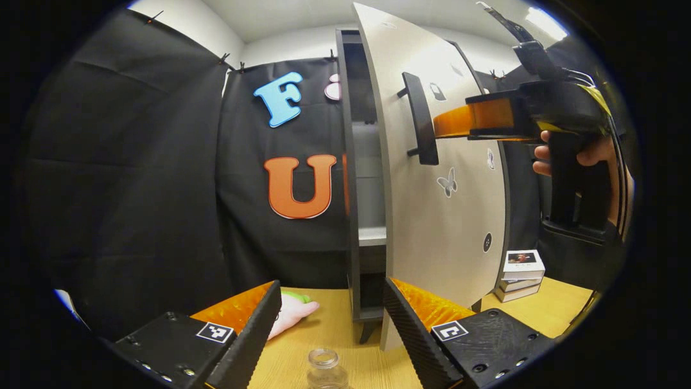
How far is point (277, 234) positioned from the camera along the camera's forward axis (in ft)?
2.715

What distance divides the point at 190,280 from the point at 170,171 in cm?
51.4

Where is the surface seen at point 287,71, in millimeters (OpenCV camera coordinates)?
(-310, -765, 903)

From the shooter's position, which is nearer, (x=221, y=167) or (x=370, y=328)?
(x=370, y=328)

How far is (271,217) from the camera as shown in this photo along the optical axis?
0.832 m

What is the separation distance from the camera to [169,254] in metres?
0.548

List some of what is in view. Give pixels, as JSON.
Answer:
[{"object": "dark door handle", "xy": [420, 119]}, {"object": "cabinet door", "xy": [441, 170]}, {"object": "bench", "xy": [370, 377]}]

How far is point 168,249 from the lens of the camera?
0.549 metres

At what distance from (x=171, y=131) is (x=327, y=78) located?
79.9 cm

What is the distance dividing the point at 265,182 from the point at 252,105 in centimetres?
46.8

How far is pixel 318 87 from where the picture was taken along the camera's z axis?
2.960 ft

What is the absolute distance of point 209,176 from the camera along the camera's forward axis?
2.525 feet

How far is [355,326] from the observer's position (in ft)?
1.633

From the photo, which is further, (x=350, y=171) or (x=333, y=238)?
(x=333, y=238)

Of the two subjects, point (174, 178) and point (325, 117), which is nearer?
point (174, 178)

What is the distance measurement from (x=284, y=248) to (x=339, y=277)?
0.906 feet

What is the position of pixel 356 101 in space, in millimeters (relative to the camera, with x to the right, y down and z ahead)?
(44, -381, 672)

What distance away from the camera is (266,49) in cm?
104.5
